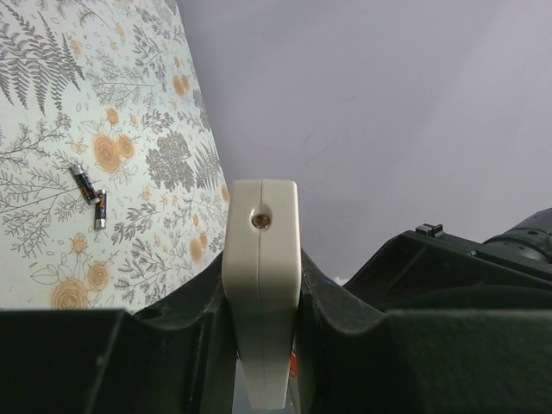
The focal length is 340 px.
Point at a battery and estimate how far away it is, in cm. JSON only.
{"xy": [83, 180], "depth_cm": 33.5}
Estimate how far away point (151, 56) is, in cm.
54.0
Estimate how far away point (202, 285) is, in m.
0.095
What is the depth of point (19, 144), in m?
0.283
